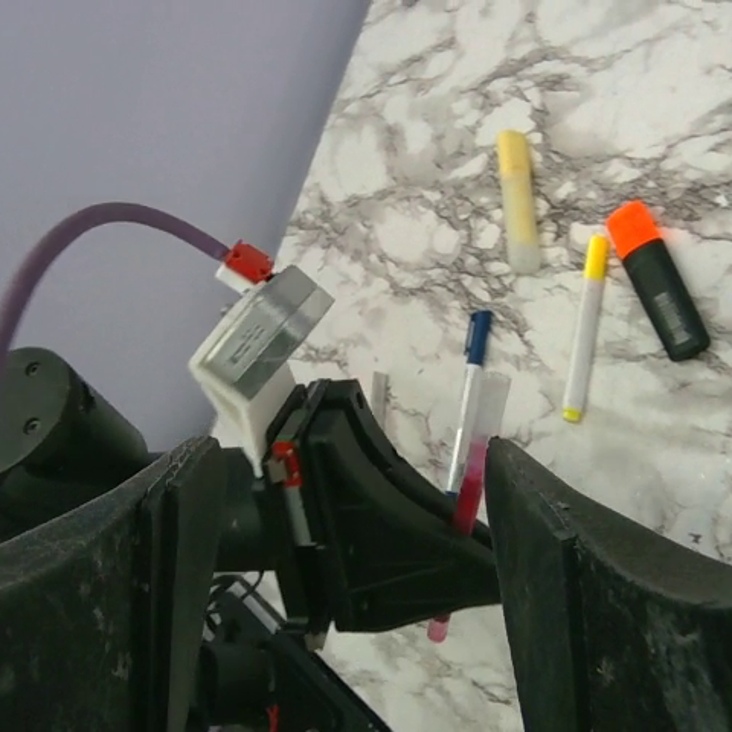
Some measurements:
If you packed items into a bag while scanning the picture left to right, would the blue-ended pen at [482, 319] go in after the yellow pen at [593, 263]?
no
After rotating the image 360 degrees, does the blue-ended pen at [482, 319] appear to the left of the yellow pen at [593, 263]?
yes
